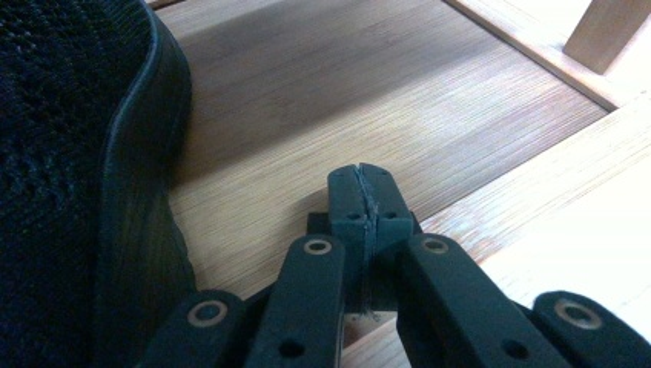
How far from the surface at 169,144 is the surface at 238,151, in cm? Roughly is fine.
3cm

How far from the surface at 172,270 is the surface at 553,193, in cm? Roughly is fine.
12cm

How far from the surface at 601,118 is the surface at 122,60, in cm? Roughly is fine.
17cm

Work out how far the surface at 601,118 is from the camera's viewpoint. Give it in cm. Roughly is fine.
12cm

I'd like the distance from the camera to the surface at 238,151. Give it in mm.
136mm

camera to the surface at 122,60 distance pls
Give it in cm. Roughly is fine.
11cm

